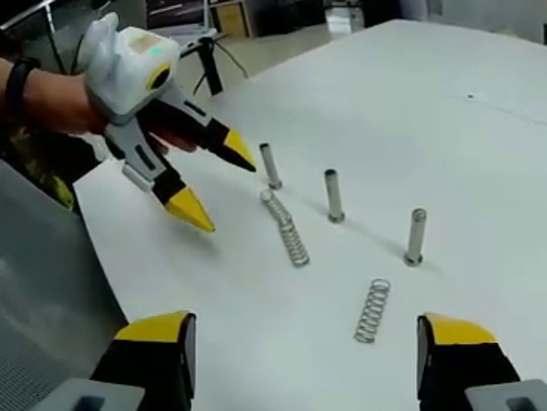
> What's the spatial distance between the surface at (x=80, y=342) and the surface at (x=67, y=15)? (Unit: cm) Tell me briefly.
Straight line: 654.8 cm.
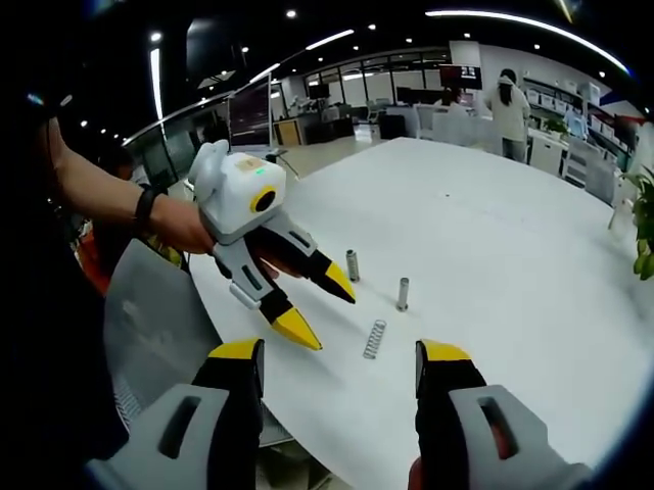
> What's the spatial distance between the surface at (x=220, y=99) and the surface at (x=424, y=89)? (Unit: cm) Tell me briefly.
Straight line: 559.0 cm.
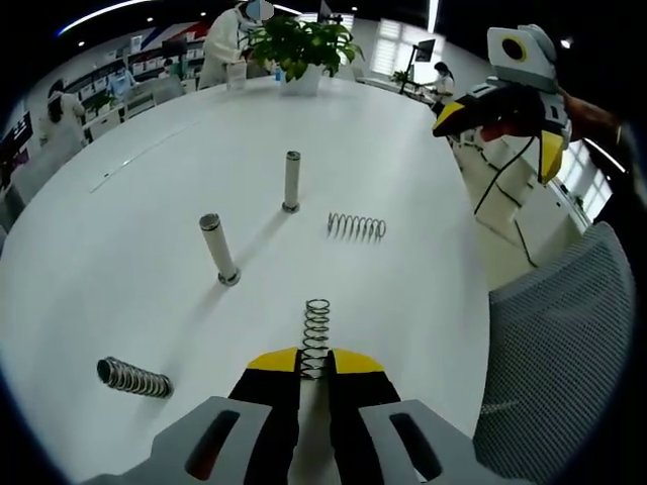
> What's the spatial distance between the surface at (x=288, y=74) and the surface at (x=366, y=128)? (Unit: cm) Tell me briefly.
Straight line: 36.7 cm.
